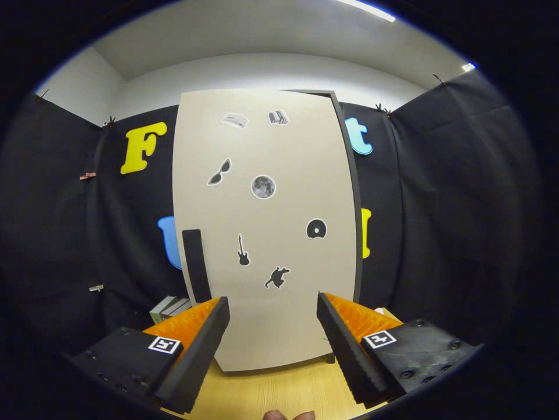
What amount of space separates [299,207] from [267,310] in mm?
224

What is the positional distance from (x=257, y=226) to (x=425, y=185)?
1043mm

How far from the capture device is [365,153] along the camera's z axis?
0.993 meters

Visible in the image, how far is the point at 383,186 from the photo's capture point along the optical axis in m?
1.019

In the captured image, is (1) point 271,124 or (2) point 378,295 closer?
(1) point 271,124

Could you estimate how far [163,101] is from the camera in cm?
82.2

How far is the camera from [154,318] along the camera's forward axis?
406mm

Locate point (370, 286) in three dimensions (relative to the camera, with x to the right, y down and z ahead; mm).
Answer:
(576, 537, 1014)

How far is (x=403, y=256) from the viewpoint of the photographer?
3.300 feet

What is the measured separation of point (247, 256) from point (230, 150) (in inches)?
8.15

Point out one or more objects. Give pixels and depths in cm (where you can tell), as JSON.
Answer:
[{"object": "wood-grain counter", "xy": [272, 394]}, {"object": "dark vertical handle", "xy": [196, 265]}, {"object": "cabinet", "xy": [265, 227], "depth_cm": 31.4}]

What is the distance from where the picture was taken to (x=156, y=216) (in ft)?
2.473

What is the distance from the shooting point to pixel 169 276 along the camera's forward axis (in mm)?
745

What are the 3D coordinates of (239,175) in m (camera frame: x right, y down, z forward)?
(-0.065, -0.065, 0.307)

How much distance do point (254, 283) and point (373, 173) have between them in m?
1.008

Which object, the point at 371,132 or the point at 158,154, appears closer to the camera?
the point at 158,154

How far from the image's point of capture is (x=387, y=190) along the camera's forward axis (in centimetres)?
102.3
